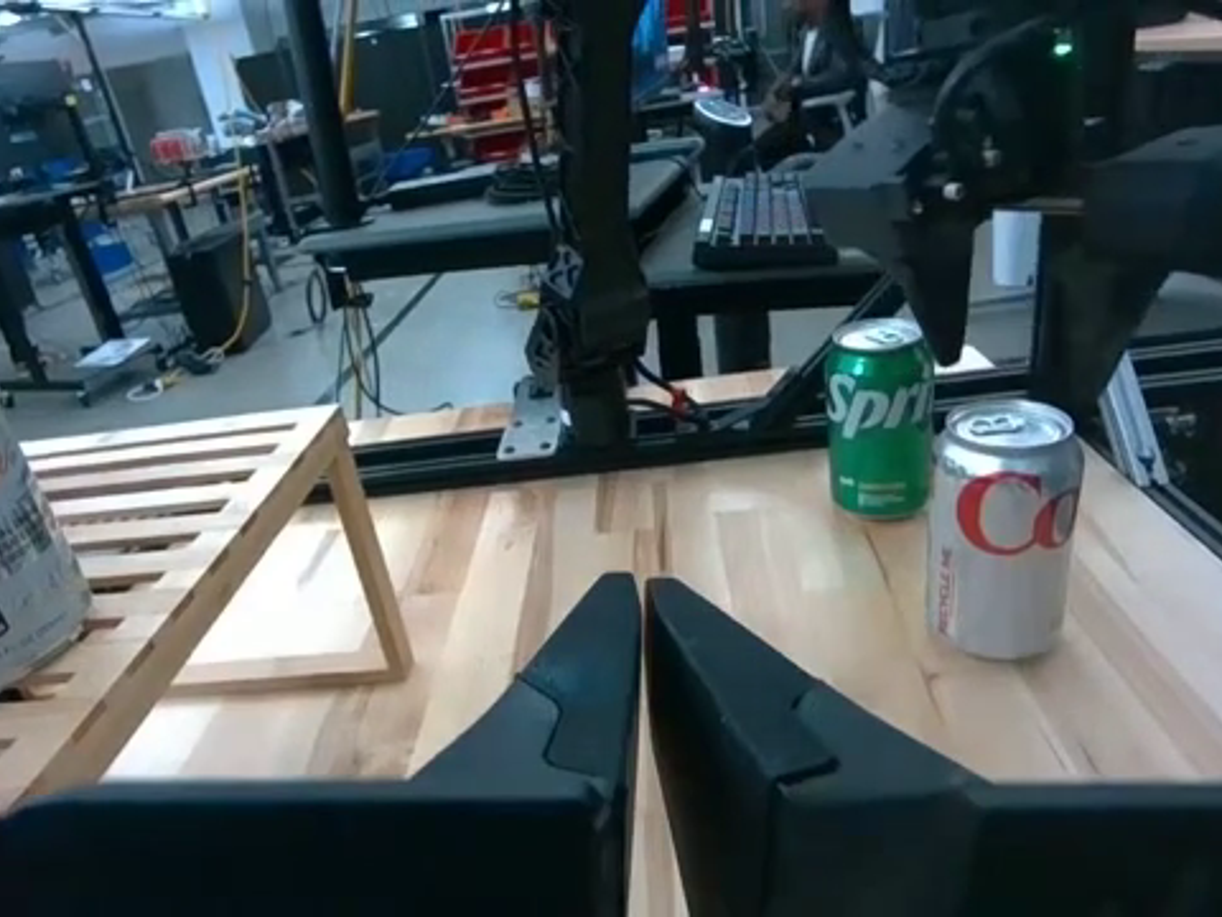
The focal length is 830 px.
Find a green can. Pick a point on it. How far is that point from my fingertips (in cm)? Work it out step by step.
Where the fingertips would meet: pixel (641, 610), depth ≈ 11.0 cm
Green can: pixel (877, 370), depth ≈ 50.3 cm
Forward = object depth − fingertip depth = 50.3 − 11.0 = 39.3 cm
Right of the fingertips ≈ 18.1 cm
Down from the fingertips ≈ -7.7 cm
Straight-line distance = √(forward² + right² + down²) = √(39.3² + 18.1² + (-7.7)²) = 43.9 cm
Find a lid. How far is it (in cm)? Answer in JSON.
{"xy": [996, 424], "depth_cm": 39.5}
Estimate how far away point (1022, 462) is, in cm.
37.3
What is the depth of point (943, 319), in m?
0.391
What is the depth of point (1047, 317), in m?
0.604
